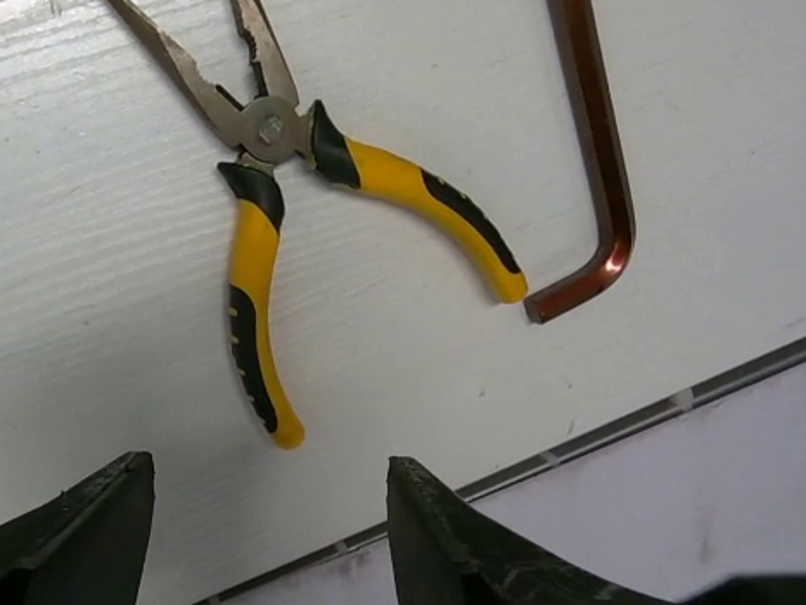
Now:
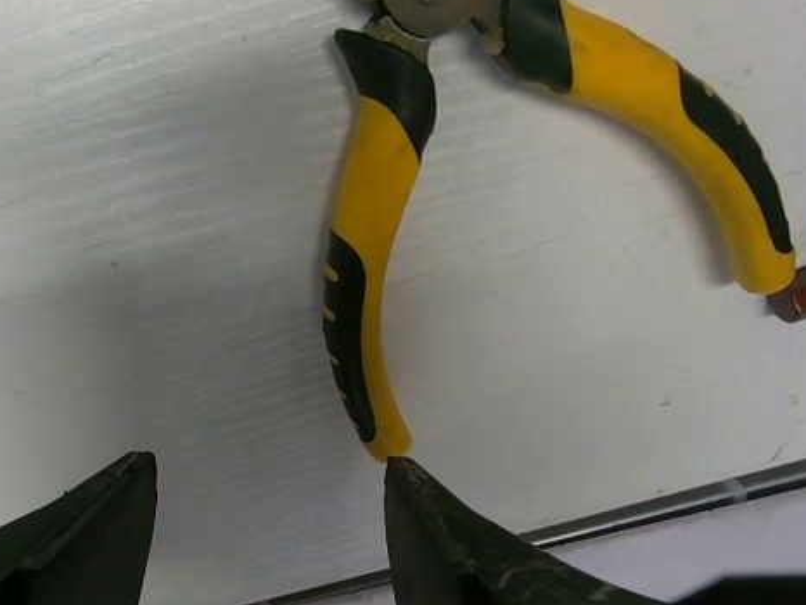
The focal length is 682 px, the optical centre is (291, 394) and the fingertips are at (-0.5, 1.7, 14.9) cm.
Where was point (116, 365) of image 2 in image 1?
[87, 398]
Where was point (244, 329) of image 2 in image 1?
[177, 361]
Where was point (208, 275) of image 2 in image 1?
[150, 325]
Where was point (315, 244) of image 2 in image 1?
[220, 298]
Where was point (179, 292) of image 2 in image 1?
[130, 339]
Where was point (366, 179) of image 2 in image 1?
[247, 250]
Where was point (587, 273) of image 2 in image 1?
[403, 304]
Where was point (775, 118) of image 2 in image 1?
[495, 198]
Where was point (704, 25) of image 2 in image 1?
[437, 147]
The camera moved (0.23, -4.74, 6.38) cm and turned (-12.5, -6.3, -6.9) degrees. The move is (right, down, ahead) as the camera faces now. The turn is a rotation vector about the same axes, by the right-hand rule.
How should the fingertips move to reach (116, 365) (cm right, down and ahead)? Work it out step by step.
In image 1: (87, 398)
Lens distortion: small
Corrected for the turn = (87, 398) rotated by (12.5, 6.3, 6.9) degrees = (172, 229)
Parallax in y = 229 − 365 = -136 px
Pixels from centre = 229 − 394 = -165 px
Depth = (focal length × move down − pixels from centre × move ahead) ÷ parallax = (682 × (-4.74) − (-165) × 6.38) ÷ (-136) = (-3232.68 − (-1052.7)) ÷ (-136) = -2179.98 ÷ (-136) = 16.0 cm
Right of the camera = (x − centre x) × depth ÷ focal length = (116 − 291) × 16.0 ÷ 682 = -4.1 cm
Down from the camera = (y − centre y) × depth ÷ focal length = (365 − 394) × 16.0 ÷ 682 = -0.7 cm
From the fingertips = (right, down, depth) − fingertips = (-4.1, -0.7, 16.0) − (-0.5, 1.7, 14.9) = (-3.6, -2.4, 1.1) cm
Between the fingers? no
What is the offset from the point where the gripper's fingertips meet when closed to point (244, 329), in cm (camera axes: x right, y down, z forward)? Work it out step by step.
In image 1: (177, 361)
Lens distortion: small
Corrected for the turn = (177, 361) rotated by (12.5, 6.3, 6.9) degrees = (264, 200)
Parallax in y = 200 − 329 = -129 px
Pixels from centre = 200 − 394 = -194 px
Depth = (focal length × move down − pixels from centre × move ahead) ÷ parallax = (682 × (-4.74) − (-194) × 6.38) ÷ (-129) = (-3232.68 − (-1237.72)) ÷ (-129) = -1994.96 ÷ (-129) = 15.5 cm
Right of the camera = (x − centre x) × depth ÷ focal length = (244 − 291) × 15.5 ÷ 682 = -1.1 cm
Down from the camera = (y − centre y) × depth ÷ focal length = (329 − 394) × 15.5 ÷ 682 = -1.5 cm
From the fingertips = (right, down, depth) − fingertips = (-1.1, -1.5, 15.5) − (-0.5, 1.7, 14.9) = (-0.6, -3.2, 0.6) cm
Between the fingers? no
